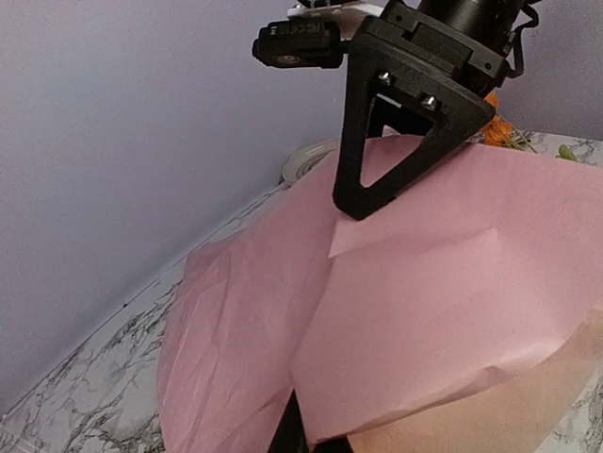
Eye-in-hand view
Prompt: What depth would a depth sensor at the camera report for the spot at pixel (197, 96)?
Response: 21.3 in.

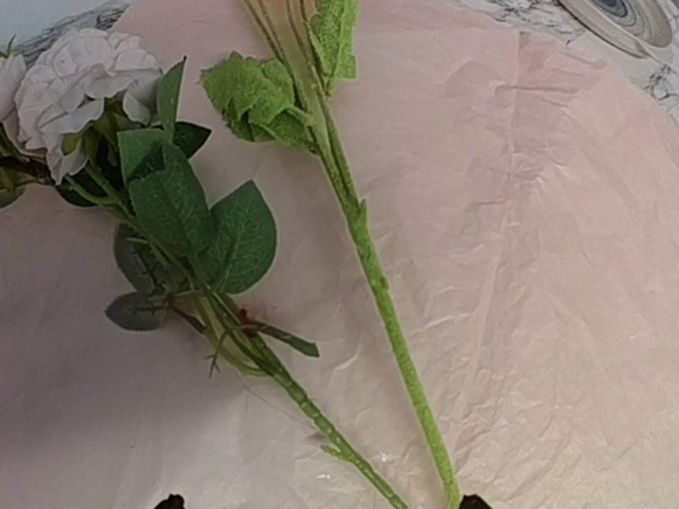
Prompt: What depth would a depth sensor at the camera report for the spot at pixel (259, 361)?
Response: 7.5 in.

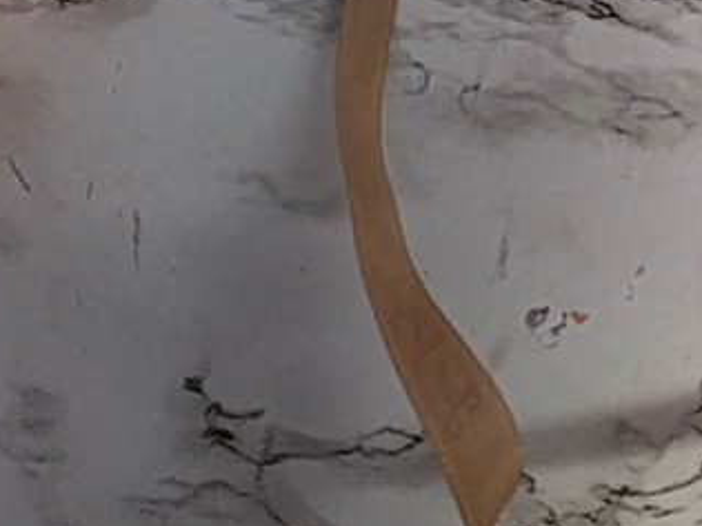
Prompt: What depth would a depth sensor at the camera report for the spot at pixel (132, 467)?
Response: 5.3 in.

